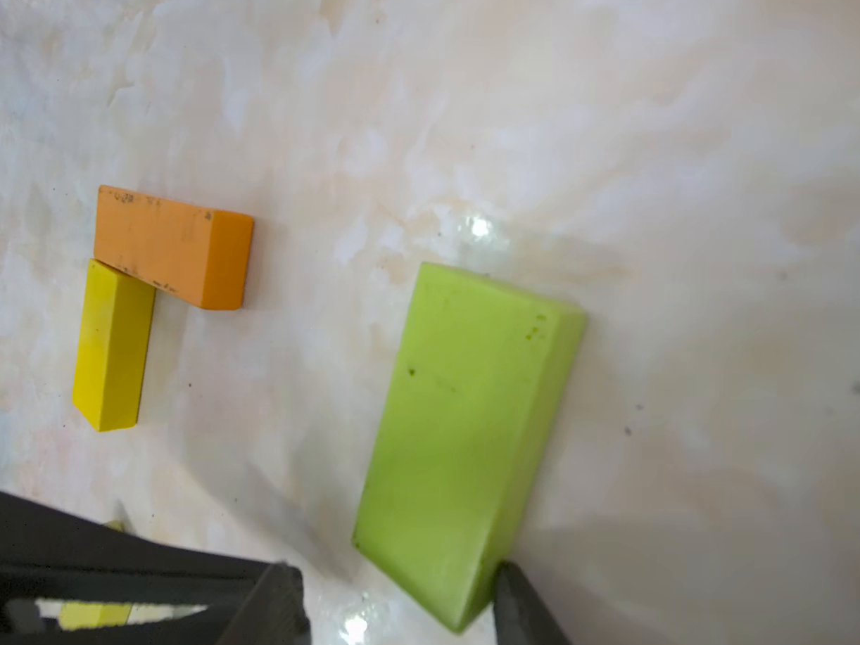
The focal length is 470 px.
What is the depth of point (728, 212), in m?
0.075
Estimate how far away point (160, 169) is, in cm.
18.6
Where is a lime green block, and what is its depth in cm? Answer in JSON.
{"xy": [464, 435], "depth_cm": 8.6}
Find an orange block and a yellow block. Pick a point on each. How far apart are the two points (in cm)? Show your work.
Orange block: at (172, 246), depth ~ 15.2 cm
Yellow block: at (110, 349), depth ~ 18.1 cm
Difference in the image plane ~ 4.9 cm
Depth difference = 18.1 - 15.2 = 2.9 cm
Straight-line distance = sqrt(difference in the image plane**2 + depth difference**2) = sqrt(4.9**2 + 2.9**2) = 5.7 cm
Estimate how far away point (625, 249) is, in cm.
8.4
